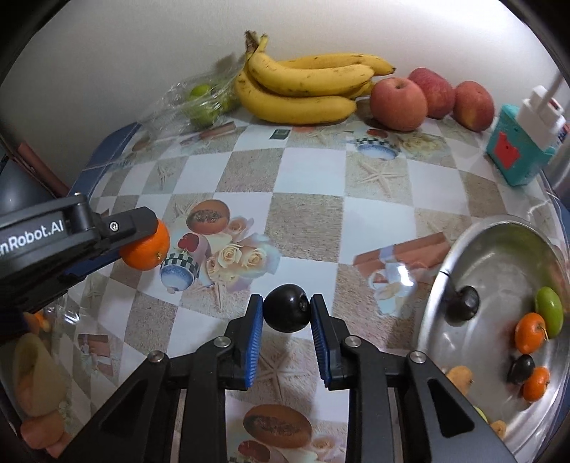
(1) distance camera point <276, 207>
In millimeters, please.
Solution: Roughly 202 millimeters.
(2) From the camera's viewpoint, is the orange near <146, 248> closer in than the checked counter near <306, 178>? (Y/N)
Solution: Y
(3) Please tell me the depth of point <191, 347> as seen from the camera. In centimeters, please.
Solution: Approximately 16.4 centimeters.
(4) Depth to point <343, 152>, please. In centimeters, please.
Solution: It's 21.4 centimeters away.
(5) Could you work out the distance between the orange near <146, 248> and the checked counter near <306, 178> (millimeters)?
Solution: Roughly 156 millimeters in a straight line.
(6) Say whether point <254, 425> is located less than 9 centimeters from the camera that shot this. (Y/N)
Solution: N
